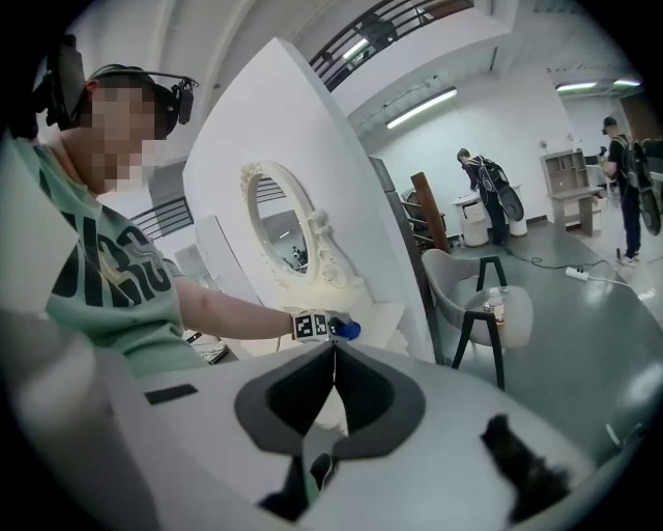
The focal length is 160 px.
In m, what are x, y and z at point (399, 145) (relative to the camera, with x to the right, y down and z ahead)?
(1.212, -2.237, 2.394)

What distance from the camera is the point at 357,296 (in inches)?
22.49

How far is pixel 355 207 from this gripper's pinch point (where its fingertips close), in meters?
0.473

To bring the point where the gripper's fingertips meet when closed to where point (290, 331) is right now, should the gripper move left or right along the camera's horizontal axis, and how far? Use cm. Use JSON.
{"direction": "left", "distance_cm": 11.3}

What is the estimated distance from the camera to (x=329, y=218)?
59.1 centimetres

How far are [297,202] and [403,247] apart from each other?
1.415ft

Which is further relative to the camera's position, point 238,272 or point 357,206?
point 238,272

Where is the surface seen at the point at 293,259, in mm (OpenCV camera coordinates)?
(-258, -32, 962)

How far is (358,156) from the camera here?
44.8 cm

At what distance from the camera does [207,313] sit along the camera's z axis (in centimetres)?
27.2

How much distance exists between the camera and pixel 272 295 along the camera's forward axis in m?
1.376

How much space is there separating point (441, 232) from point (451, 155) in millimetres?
1631

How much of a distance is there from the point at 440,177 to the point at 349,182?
281.5 centimetres

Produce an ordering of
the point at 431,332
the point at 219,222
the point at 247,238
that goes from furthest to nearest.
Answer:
the point at 219,222 > the point at 247,238 > the point at 431,332

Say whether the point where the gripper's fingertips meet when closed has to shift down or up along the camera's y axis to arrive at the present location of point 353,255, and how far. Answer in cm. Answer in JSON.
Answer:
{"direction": "up", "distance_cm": 8.9}

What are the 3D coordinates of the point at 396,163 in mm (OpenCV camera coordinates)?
(1188, -1964, 2599)

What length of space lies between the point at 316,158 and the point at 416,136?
2925 mm

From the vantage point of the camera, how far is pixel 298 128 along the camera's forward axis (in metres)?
0.476

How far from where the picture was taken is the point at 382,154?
8.725ft

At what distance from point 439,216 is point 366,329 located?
1758 millimetres

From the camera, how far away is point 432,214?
160.1 cm

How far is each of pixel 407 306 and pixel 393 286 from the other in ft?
0.319

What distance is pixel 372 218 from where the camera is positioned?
1.600ft

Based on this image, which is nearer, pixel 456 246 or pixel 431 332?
pixel 431 332

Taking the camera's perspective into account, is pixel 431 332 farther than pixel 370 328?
Yes

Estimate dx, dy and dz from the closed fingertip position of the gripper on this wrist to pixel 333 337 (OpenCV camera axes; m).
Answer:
(0.002, 0.167, 0.341)

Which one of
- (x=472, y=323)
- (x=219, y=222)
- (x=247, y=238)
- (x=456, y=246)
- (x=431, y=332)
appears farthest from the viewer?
(x=456, y=246)
